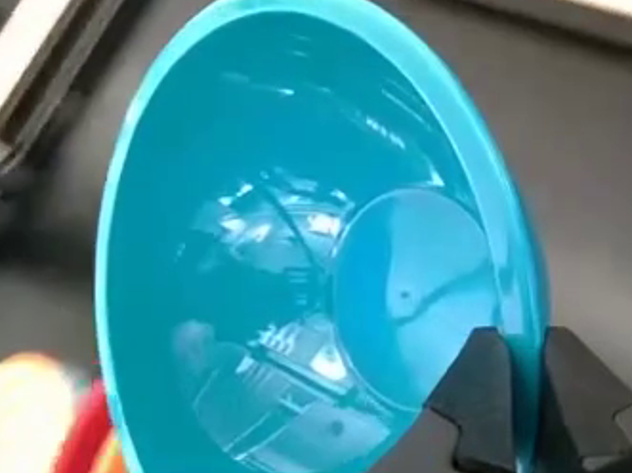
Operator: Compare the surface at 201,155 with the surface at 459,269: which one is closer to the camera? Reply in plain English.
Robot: Comparing the surface at 201,155 with the surface at 459,269, the nearer to the camera is the surface at 459,269.
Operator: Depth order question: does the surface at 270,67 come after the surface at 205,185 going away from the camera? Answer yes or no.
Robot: No.
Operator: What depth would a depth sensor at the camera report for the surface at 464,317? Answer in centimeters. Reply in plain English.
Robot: The surface at 464,317 lies at roughly 15.4 cm from the camera.
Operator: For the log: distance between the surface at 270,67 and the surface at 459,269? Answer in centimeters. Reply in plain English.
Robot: Taking depth into account, the surface at 270,67 and the surface at 459,269 are 7.5 cm apart.
